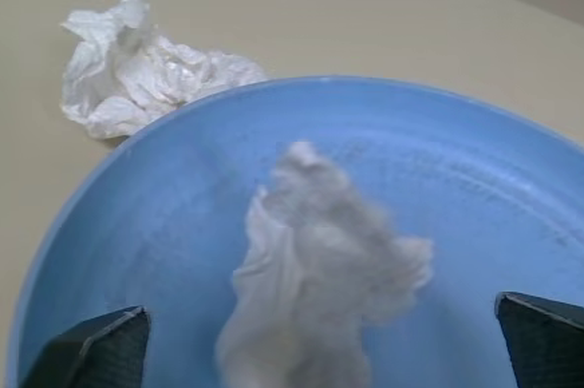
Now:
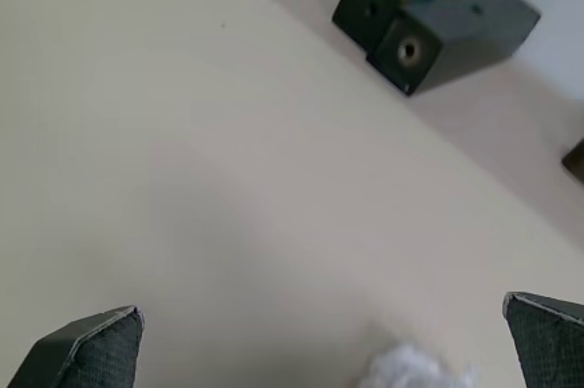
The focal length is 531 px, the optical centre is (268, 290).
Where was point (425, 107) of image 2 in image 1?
out of view
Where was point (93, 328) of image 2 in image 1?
on the gripper
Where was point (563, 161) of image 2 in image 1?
out of view
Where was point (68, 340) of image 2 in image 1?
on the gripper
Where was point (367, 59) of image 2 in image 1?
out of view
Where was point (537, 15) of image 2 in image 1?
out of view
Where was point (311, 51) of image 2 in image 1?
out of view
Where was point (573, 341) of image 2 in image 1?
on the gripper
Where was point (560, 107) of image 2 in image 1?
out of view
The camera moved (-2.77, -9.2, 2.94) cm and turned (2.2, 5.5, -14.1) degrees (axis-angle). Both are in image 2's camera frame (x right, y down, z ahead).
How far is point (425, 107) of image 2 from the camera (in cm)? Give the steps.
Match in image 1: out of view, so can't triangulate
Depth ≈ 33.4 cm
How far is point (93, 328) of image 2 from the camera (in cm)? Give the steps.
Match in image 1: it moves with the camera, so can't triangulate
Depth ≈ 8.2 cm
